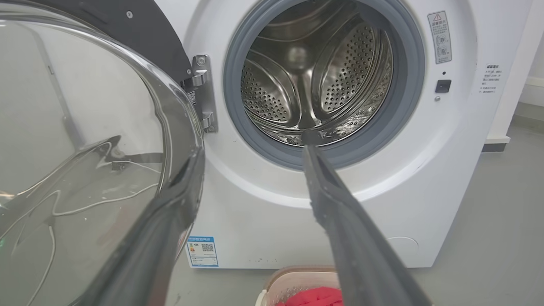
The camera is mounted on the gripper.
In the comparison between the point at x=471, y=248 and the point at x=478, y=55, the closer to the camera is the point at x=478, y=55.
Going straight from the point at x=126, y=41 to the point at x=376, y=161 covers 466 mm.
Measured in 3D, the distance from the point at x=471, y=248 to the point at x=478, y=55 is 588 mm.
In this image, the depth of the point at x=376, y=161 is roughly 509 mm.
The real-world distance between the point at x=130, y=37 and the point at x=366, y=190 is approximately 494 mm.
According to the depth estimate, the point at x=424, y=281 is 644 mm from the camera.
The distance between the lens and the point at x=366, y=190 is 536 mm.
